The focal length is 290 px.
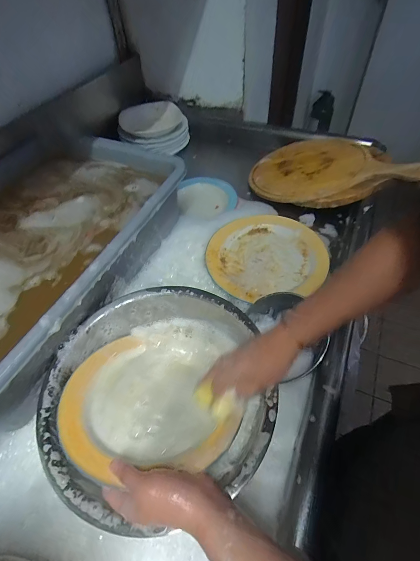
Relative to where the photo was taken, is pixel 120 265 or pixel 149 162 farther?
pixel 149 162

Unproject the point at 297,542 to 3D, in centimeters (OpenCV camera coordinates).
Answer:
(9.9, 29.5, 32.8)

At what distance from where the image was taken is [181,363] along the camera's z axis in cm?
48.8

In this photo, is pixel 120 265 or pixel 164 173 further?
pixel 164 173

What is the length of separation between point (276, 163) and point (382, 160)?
10.72 inches

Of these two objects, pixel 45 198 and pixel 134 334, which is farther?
pixel 45 198

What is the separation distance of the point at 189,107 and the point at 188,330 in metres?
0.82

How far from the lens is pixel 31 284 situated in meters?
0.49

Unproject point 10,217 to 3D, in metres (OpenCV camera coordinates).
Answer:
(-0.403, -0.127, 0.589)

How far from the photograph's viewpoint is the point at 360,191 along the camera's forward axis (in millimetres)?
675

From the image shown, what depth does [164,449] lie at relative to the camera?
14.93 inches

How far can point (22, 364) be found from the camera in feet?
1.22

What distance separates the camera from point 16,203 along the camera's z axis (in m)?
0.62

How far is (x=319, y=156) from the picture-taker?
0.80 meters

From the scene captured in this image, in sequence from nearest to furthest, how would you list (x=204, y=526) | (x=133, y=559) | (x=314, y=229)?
(x=204, y=526)
(x=133, y=559)
(x=314, y=229)

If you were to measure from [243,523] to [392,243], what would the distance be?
1.103 feet

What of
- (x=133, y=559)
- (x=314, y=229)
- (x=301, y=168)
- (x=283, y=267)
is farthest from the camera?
(x=301, y=168)

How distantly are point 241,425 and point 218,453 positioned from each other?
0.176 feet

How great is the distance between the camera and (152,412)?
0.42m

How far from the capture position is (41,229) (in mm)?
555

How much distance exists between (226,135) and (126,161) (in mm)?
466

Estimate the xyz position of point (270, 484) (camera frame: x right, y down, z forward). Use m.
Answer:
(0.084, 0.282, 0.404)

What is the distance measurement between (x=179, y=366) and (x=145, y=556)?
236 millimetres
